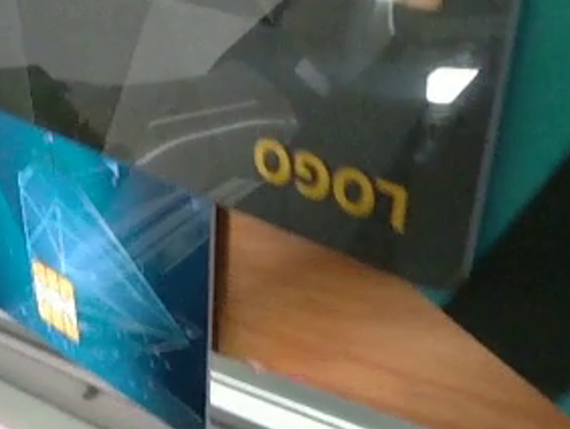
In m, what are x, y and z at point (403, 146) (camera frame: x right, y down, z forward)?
(0.009, -0.005, 0.061)

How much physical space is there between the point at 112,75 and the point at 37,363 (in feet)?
0.310

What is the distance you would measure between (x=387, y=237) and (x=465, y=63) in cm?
1.7

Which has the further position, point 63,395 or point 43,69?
point 63,395

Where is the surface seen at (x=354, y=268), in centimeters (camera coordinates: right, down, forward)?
(0.6, 0.5, 7.3)

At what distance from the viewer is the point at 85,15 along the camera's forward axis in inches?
2.98

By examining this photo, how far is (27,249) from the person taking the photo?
104mm

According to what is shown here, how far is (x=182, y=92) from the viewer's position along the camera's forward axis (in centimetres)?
7.2

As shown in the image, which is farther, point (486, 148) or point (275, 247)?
point (275, 247)

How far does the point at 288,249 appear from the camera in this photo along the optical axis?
0.252 feet

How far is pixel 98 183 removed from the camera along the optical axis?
87 millimetres

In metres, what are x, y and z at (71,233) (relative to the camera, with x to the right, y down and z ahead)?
(-0.026, 0.002, 0.095)

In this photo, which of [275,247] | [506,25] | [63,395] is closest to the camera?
[506,25]

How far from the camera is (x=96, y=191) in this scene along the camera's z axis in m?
0.088

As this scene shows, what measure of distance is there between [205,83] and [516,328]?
0.109 ft

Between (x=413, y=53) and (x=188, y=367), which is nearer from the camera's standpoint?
(x=413, y=53)

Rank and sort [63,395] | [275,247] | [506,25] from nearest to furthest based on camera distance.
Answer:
[506,25]
[275,247]
[63,395]

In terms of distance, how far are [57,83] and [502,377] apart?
0.053 metres

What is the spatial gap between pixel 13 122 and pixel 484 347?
0.059 meters

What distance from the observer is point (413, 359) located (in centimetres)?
7.3

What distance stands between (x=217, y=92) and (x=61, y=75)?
2.1cm

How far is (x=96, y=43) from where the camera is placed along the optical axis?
7.7 centimetres

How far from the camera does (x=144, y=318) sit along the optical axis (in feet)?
0.308
